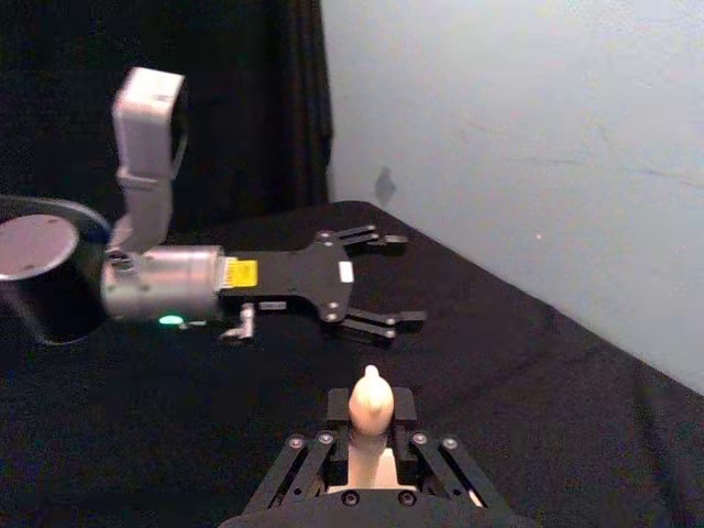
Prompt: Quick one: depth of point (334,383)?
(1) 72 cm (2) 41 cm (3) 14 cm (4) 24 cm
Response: 2

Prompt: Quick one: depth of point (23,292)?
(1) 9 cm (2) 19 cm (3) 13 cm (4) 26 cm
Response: 4

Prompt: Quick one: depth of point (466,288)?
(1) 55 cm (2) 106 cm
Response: 1

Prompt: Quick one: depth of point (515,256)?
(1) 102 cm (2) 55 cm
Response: 2

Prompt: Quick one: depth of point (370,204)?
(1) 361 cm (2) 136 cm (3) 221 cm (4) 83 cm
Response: 4

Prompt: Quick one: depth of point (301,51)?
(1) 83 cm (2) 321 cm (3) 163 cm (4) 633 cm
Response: 1

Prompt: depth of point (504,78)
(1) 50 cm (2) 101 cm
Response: 1

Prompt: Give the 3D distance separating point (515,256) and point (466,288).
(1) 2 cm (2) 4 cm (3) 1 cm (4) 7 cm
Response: 4

